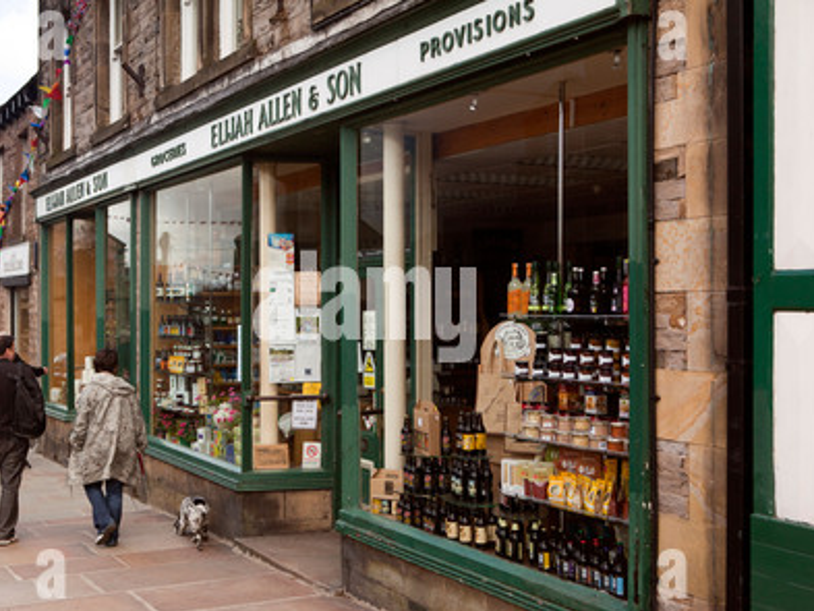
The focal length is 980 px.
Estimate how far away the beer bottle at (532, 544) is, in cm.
573.4
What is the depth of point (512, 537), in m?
5.828
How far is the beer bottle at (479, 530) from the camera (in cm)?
615.4
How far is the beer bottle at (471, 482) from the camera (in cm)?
649.4
